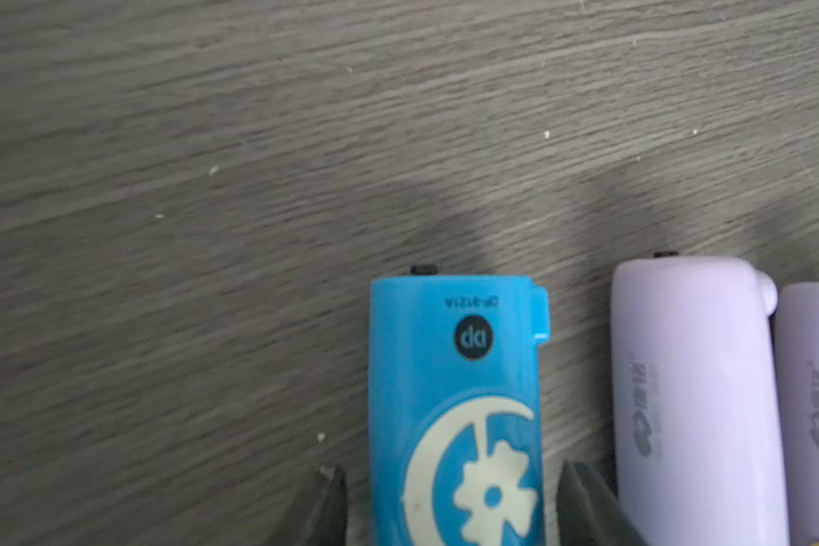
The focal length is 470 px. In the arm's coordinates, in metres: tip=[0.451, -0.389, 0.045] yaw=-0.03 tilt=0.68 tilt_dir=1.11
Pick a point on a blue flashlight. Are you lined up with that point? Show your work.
Blue flashlight: pixel (455, 391)
Going straight down, the gripper lands at: (445, 493)
Offset right in the picture ~ -0.005 m (as if seen from straight overhead; perspective puts the point's pixel right of the landing spot)
Offset up in the picture ~ 0.022 m
Picture right, in the arm's axes = (cos(yaw), sin(yaw)) = (cos(-0.03), sin(-0.03)) = (1.000, -0.030)
Picture up, in the arm's axes = (-sin(yaw), cos(yaw)) = (0.030, 1.000)
Move = offset right * picture right + offset up * picture up = -0.005 * (1.000, -0.030) + 0.022 * (0.030, 1.000) = (-0.004, 0.022) m
Target = tip + move = (0.451, -0.389) + (-0.004, 0.022) = (0.447, -0.367) m
Length of the move = sqrt((-0.004)**2 + 0.022**2) = 0.022 m
Lined up (within 0.02 m)? 0.022 >= 0.02, so no
